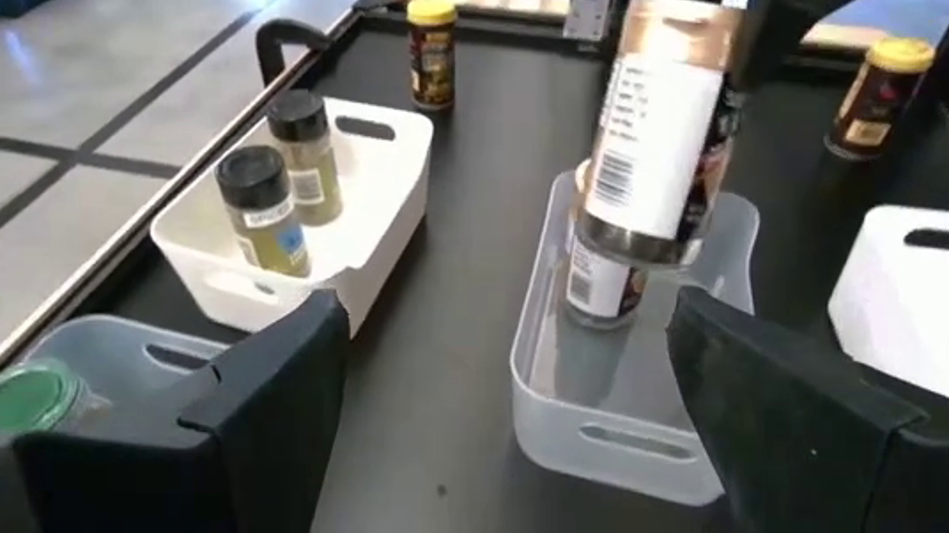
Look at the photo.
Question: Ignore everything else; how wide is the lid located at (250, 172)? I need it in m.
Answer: approximately 0.041 m

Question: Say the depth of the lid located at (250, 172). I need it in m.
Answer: approximately 0.376 m

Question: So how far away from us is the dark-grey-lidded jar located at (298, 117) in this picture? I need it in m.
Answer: approximately 0.430 m

